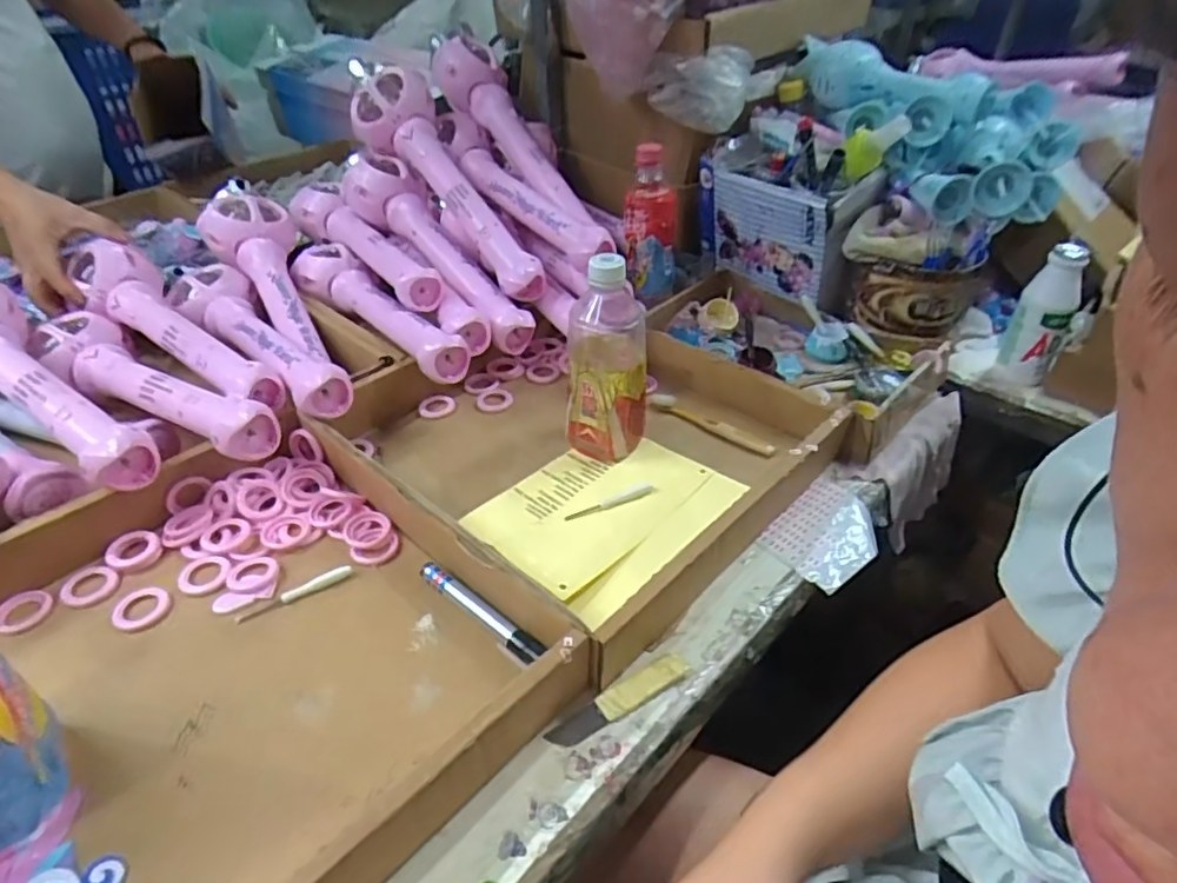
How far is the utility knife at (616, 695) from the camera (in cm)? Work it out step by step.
Opposite edges: (552, 744), (683, 659)
Physical size across the line of sight ≈ 10.4 cm
Apparent size = √((683 - 552)² + (744 - 659)²) = 156 px
Focal length ≈ 670 px
Distance from the camera = focal length × physical size / apparent size = 670 × 10.4 / 156 = 44.7 cm
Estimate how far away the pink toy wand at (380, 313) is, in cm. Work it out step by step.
Opposite edges: (300, 252), (468, 370)
Physical size across the line of sight ≈ 22.1 cm
Apparent size = √((468 - 300)² + (370 - 252)²) = 205 px
Distance from the camera = focal length × physical size / apparent size = 670 × 22.1 / 205 = 72.2 cm
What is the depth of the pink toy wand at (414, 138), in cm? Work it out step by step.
Opposite edges: (380, 70), (527, 303)
Physical size across the line of sight ≈ 31.4 cm
Apparent size = √((527 - 380)² + (303 - 70)²) = 275 px
Distance from the camera = focal length × physical size / apparent size = 670 × 31.4 / 275 = 76.5 cm
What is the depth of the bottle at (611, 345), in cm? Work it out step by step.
Opposite edges: (609, 253), (607, 463)
Physical size across the line of sight ≈ 18.8 cm
Apparent size = √((609 - 607)² + (463 - 253)²) = 210 px
Distance from the camera = focal length × physical size / apparent size = 670 × 18.8 / 210 = 60.0 cm
